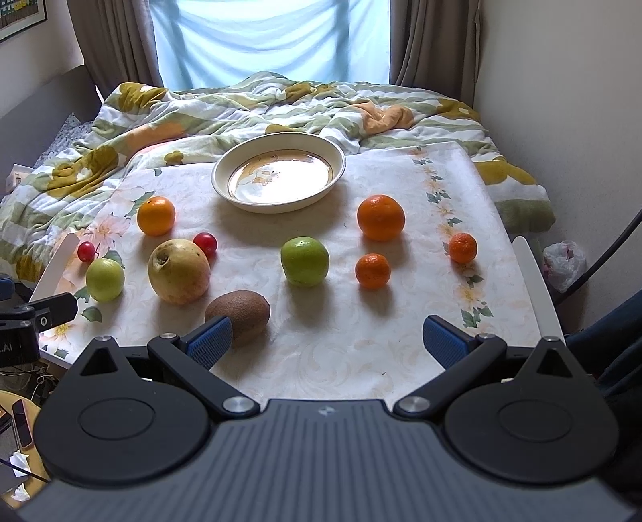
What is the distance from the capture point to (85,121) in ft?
3.74

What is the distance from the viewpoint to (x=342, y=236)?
367mm

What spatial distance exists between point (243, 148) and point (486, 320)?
43.7cm

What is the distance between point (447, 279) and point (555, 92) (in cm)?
85.0

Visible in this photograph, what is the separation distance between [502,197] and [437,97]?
0.82 meters

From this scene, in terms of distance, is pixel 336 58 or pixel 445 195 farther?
pixel 336 58

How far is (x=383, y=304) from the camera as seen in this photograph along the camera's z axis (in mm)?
302

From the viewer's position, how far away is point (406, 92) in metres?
1.17

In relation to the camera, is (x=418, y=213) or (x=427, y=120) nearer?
(x=418, y=213)

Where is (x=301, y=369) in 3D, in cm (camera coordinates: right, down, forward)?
(-2.1, 11.1, 25.7)

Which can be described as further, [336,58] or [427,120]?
[336,58]

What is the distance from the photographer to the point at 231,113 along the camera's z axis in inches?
38.56

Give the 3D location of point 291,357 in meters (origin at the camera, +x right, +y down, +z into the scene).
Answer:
(-0.031, 0.103, 0.265)

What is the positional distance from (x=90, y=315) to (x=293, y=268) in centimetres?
27.9

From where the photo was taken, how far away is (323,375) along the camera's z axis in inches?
9.92

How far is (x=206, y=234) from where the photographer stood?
34.5 cm

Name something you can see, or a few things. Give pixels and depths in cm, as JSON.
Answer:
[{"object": "empty dish", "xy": [339, 171], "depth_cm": 41.7}, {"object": "kiwi", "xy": [243, 311], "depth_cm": 25.8}, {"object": "tabletop", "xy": [329, 345], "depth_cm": 27.2}, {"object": "small mandarins", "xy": [372, 271], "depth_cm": 29.8}, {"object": "green apples", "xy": [305, 261], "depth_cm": 29.2}]

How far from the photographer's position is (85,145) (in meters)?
0.87
